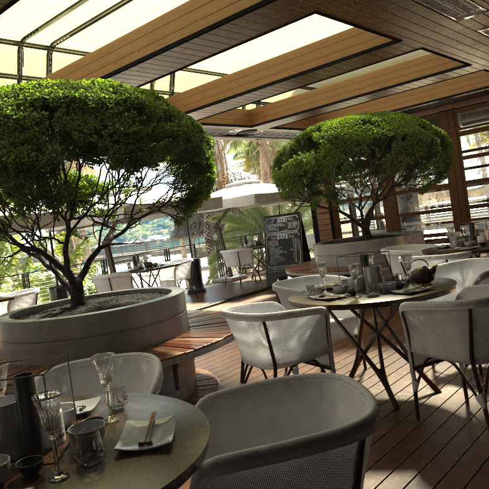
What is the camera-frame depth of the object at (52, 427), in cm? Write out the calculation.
Edges: (45, 391), (54, 483)
Physical span across the view ≈ 25.1 cm
Span in pixels = √((54 - 45)² + (483 - 391)²) = 92 px
Focal length ≈ 560 px
Depth = focal length × physical span / span in pixels = 560 × 25.1 / 92 = 152.8 cm
